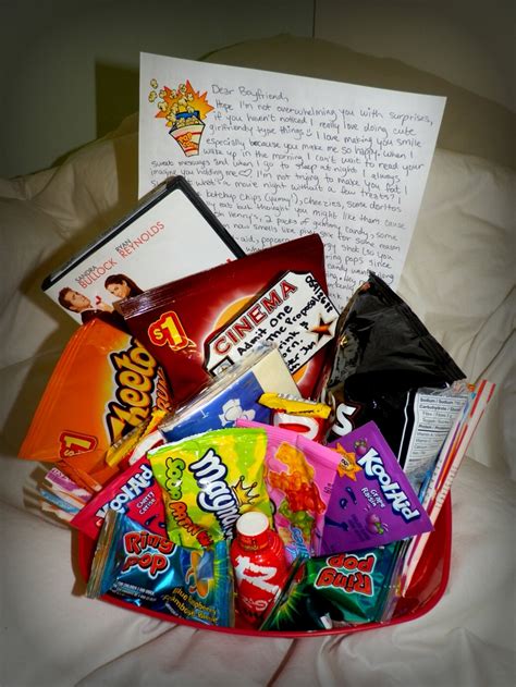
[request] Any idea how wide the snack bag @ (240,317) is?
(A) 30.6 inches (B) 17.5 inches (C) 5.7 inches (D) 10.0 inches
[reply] C
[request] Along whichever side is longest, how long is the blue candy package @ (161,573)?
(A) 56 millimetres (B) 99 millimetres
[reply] B
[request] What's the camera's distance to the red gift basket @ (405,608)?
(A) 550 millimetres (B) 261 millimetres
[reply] A
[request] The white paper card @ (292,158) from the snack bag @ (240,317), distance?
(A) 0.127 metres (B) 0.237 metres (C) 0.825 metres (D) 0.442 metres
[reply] A
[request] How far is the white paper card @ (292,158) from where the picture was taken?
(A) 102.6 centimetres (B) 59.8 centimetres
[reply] B
